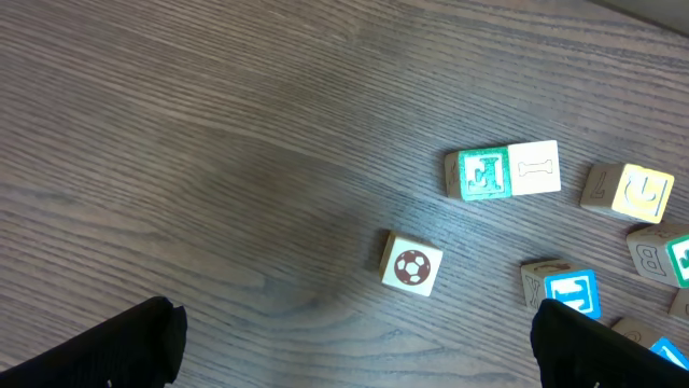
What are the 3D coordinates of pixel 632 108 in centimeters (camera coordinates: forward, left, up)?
(23.6, -19.6, 5.9)

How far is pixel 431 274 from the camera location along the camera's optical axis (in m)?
0.210

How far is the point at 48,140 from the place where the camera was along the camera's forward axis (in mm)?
245

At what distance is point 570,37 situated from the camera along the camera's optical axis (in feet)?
0.775

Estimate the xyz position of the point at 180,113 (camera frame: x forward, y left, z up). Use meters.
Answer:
(0.243, 0.115, 0.057)

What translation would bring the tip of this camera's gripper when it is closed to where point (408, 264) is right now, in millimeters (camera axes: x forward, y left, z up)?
(115, -39, -8)

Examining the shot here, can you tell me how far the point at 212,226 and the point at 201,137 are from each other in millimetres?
63

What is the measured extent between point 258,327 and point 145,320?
6.77 inches

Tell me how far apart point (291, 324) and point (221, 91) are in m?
0.170

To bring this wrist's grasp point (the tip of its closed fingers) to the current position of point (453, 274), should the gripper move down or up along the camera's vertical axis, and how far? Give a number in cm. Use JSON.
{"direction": "down", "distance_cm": 2.1}

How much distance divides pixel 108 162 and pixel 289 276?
5.94 inches

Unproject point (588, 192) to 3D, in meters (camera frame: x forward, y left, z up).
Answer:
(0.232, -0.163, 0.002)

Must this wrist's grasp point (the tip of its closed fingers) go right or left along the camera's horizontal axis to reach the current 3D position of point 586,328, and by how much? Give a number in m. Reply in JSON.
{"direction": "right", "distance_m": 0.052}

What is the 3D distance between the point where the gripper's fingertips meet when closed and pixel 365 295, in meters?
0.153

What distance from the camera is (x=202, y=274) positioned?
0.805 feet

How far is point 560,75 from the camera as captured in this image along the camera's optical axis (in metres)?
0.237

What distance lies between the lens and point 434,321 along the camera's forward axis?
24.3cm

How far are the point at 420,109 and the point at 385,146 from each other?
0.113 feet

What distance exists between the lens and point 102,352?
72 millimetres

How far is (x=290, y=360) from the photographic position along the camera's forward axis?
0.805ft

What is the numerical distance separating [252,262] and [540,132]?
218mm

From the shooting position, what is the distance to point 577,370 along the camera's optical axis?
0.071 meters
